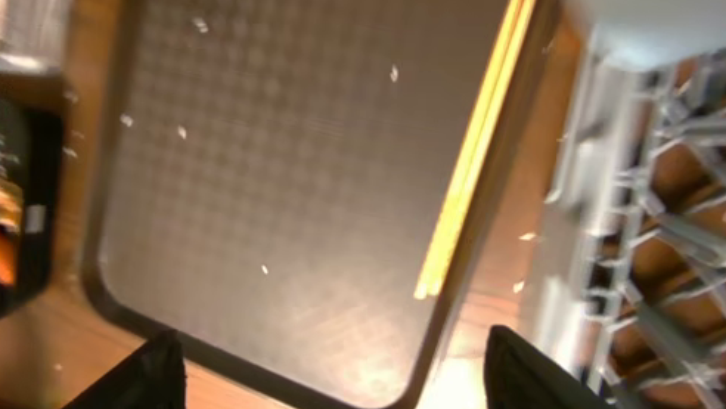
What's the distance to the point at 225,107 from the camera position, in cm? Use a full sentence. In this image, the depth of the point at 225,107 is roughly 34.8 centimeters.
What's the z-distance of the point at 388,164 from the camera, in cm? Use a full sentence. In camera coordinates, the point at 388,164 has a depth of 32.5 centimeters.
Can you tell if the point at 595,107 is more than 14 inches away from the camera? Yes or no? no
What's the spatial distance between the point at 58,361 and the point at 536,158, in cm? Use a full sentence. The vector from the point at 58,361 to the point at 536,158 has a length of 43.8 centimeters.
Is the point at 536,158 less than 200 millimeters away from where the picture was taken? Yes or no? no
